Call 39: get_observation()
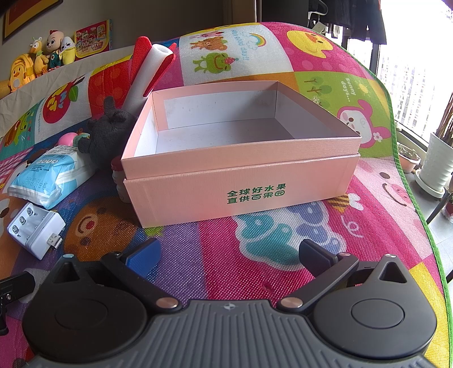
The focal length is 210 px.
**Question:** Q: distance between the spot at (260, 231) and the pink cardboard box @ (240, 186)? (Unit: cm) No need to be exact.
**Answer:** 4 cm

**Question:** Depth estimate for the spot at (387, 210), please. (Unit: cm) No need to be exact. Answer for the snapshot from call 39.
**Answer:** 19 cm

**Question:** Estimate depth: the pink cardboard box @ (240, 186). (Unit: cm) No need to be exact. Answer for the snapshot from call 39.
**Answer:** 16 cm

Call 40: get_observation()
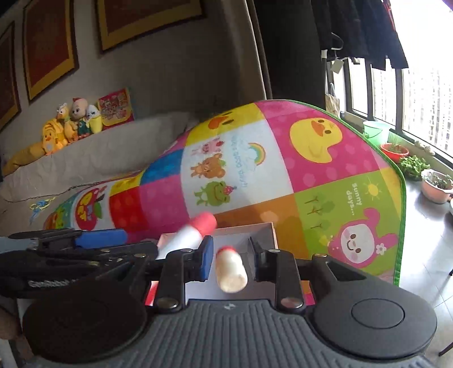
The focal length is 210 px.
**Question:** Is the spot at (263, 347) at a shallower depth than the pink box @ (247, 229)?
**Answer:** Yes

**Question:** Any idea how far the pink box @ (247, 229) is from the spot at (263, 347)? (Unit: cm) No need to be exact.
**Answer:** 30 cm

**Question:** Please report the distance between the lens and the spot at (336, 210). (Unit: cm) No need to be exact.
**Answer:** 34 cm

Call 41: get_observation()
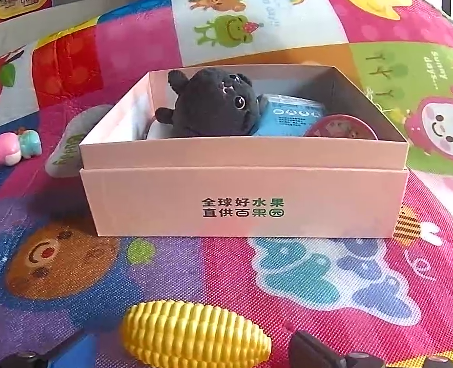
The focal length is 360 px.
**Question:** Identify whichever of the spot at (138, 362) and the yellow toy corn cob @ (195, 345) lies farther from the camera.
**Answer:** The spot at (138, 362)

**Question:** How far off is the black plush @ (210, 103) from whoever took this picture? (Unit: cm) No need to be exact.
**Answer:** 27 cm

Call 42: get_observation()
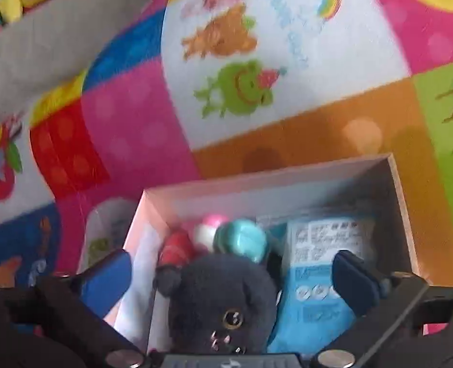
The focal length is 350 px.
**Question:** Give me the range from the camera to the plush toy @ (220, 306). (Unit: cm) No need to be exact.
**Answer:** 19 cm

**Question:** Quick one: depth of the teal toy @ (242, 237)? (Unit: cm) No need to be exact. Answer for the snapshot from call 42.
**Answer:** 24 cm

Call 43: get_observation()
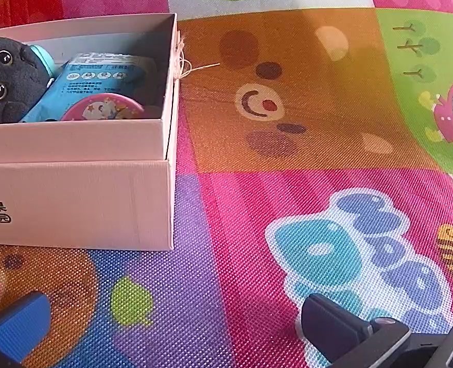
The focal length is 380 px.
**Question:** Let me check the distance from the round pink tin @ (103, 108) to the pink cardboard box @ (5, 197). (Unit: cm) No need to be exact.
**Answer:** 6 cm

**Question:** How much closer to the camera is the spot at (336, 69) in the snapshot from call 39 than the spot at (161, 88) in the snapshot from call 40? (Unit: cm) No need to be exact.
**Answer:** 73 cm

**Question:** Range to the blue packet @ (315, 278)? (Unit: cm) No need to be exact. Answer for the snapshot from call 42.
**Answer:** 21 cm

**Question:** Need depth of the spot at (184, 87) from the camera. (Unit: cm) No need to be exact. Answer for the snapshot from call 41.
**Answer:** 29 cm

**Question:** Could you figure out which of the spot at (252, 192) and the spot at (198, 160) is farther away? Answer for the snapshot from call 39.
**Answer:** The spot at (252, 192)

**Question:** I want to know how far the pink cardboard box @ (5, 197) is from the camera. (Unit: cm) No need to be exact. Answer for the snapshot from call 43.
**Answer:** 15 cm

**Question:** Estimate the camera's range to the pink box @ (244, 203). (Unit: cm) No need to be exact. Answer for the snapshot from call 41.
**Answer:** 22 cm

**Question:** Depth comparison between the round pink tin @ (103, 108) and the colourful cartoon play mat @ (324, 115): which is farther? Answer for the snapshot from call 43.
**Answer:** The colourful cartoon play mat

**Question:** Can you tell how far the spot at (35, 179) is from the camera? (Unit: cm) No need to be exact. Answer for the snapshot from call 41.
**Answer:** 32 cm

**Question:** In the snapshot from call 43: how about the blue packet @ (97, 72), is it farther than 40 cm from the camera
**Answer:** No

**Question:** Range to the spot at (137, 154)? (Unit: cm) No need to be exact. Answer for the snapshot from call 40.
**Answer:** 100 cm

